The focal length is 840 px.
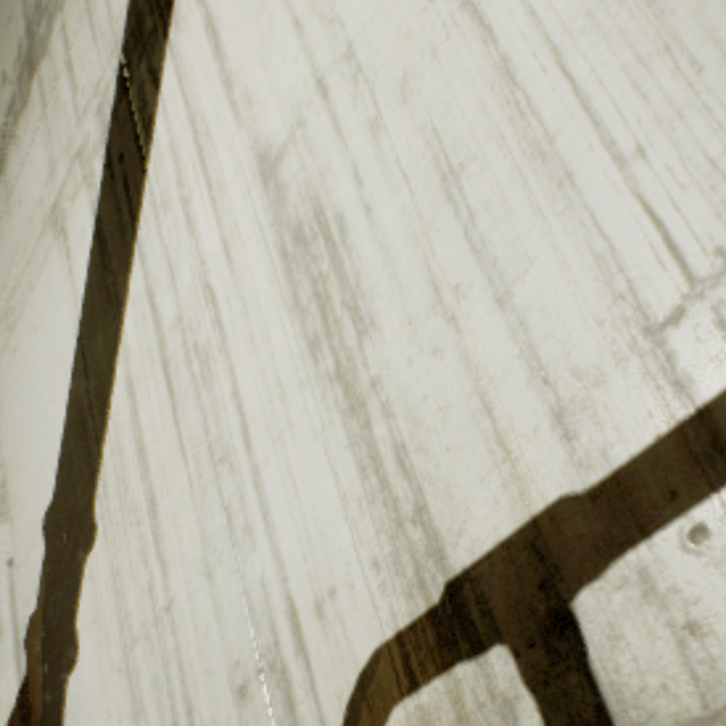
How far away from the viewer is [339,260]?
3.02 meters

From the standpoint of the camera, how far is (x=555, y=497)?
2051 mm

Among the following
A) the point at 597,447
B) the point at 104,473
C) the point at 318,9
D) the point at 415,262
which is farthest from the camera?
the point at 104,473

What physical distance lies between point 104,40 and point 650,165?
414cm

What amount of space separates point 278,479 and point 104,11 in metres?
3.58

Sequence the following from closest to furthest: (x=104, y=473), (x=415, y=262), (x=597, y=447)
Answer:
(x=597, y=447), (x=415, y=262), (x=104, y=473)

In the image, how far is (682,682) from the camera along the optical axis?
167 centimetres

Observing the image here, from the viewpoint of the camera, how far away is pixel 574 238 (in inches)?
87.2

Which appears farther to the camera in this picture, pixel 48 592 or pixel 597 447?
pixel 48 592

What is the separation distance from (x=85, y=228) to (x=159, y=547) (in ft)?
7.25

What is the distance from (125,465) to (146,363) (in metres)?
0.50

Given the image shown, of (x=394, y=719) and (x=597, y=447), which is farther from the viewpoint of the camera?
(x=394, y=719)

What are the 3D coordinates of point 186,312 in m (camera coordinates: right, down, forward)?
(-0.78, -0.18, 3.89)

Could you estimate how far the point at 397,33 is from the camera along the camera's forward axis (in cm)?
303

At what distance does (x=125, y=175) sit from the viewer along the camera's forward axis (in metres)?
4.76

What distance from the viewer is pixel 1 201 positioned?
6.67 meters

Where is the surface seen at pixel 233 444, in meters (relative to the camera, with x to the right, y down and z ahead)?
(-0.51, 0.34, 3.34)

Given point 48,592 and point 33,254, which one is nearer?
point 48,592

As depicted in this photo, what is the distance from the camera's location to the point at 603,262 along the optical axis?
83.6 inches

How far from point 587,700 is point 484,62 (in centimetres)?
181

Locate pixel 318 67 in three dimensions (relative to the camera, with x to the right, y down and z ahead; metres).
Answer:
(-0.16, -1.03, 3.40)

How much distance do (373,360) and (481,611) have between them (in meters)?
0.93

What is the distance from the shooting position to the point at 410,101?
2.89 meters
